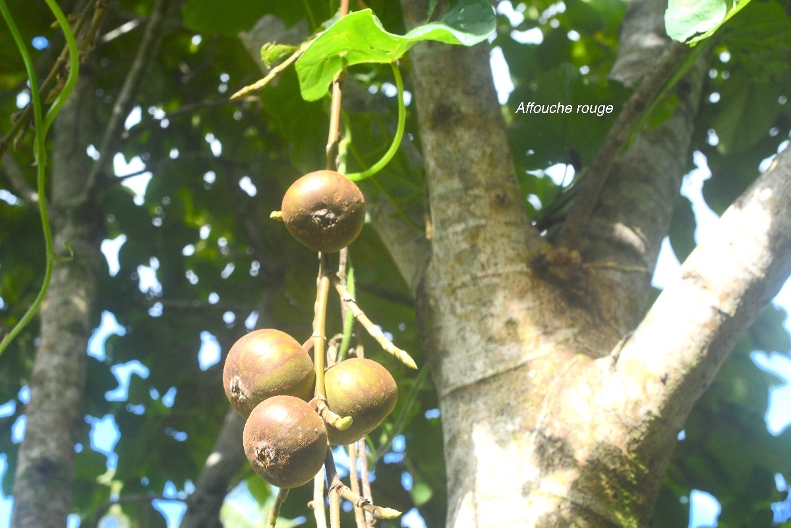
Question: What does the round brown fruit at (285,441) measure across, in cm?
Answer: Around 3.1 centimetres, I'd say.

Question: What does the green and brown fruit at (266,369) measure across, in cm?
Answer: Around 3.2 centimetres, I'd say.

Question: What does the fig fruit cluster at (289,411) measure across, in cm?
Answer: Around 5.7 centimetres, I'd say.

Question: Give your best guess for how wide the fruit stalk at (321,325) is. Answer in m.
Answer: 0.005 metres

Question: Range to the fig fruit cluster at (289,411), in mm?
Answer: 354 millimetres.

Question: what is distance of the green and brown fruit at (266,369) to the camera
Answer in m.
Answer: That's 0.369 metres.

